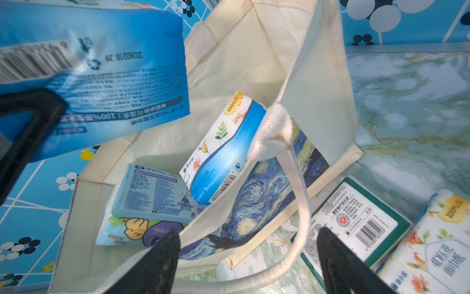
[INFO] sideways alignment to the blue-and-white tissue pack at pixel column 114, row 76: Left 0.104 metres.
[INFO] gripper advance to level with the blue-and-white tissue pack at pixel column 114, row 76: 0.074 metres.
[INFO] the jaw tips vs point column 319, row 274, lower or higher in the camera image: Higher.
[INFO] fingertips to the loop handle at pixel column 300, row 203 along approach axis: 0.050 metres.
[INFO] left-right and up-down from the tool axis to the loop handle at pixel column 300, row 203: Right 0.051 metres, down 0.025 metres.
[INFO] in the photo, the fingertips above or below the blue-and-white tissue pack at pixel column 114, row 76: Below.
